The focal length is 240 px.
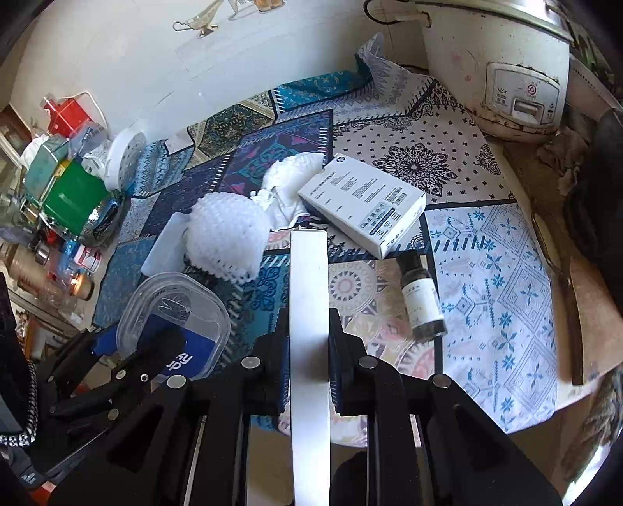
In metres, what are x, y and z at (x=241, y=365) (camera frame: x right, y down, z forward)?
(-0.021, 0.036, 0.073)

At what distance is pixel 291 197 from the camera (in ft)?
0.91

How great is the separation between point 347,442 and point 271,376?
0.480 ft

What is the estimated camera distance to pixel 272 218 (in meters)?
0.28

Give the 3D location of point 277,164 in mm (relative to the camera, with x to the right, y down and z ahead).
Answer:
(-34, -118, 287)

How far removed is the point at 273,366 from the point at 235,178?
354mm

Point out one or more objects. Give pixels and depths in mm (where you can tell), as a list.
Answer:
- white foam net (226, 238)
- small dark bottle (422, 303): 158 mm
- white printed box (362, 202): 213 mm
- patterned cloth (486, 272): 169 mm
- flat white box (309, 331): 93 mm

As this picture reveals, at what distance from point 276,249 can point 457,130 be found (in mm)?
291

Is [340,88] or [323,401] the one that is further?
[340,88]

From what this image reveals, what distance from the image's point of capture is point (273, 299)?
0.23 m

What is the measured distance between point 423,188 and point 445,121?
0.14 meters

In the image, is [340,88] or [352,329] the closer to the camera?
[352,329]

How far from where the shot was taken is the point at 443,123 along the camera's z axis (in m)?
0.26

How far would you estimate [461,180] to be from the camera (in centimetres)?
22.2

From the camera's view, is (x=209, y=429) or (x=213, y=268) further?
(x=213, y=268)

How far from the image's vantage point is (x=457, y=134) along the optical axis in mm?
245

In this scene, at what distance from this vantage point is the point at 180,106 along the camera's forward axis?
45.2 cm

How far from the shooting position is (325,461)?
0.250 feet
